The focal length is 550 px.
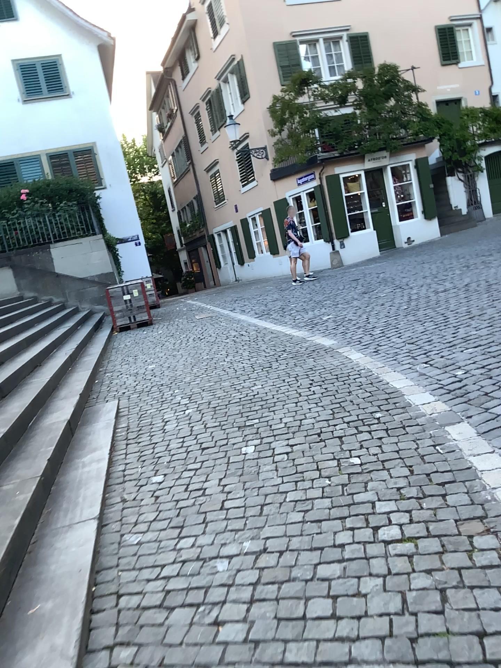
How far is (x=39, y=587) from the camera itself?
2279 mm

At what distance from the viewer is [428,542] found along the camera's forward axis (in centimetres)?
215

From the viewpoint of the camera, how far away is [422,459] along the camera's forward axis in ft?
9.45

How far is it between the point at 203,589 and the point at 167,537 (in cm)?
49

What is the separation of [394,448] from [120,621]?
66.6 inches

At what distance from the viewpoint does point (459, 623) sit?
1710 mm

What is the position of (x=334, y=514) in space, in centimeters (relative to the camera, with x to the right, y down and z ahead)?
(38, 84, 250)

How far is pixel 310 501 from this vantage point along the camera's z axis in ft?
8.75

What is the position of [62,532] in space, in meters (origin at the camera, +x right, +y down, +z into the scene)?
(-0.92, 1.02, 2.74)

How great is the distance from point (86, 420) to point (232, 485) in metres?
2.12

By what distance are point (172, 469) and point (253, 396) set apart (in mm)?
1364

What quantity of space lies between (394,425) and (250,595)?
5.53 feet

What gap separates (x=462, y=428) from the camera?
3174 mm

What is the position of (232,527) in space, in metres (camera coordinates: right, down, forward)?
(-0.08, 0.93, 2.56)

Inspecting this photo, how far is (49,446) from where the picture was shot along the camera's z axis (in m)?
3.86

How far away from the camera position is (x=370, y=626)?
1.77 meters

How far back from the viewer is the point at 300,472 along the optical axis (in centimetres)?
302
